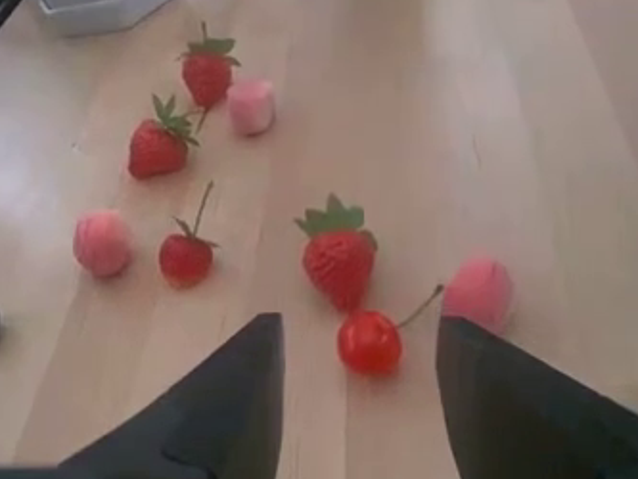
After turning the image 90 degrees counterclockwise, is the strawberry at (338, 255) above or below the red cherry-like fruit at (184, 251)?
Above
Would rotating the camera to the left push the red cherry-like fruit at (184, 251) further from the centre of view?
No
